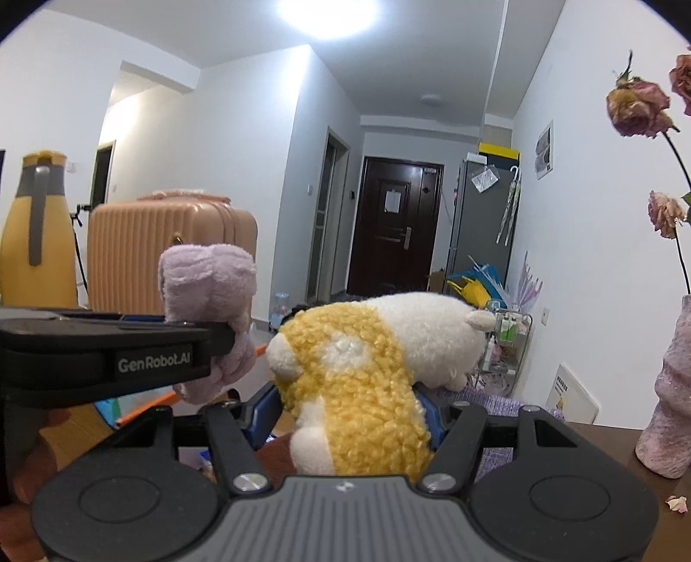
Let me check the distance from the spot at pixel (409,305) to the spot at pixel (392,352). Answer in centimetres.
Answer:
3.1cm
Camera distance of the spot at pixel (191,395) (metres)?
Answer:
0.168m
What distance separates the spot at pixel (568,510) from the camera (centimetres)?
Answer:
4.0cm
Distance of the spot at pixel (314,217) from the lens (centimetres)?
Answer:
337.8cm
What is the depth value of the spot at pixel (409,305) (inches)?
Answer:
5.7in
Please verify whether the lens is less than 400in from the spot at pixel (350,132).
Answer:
yes
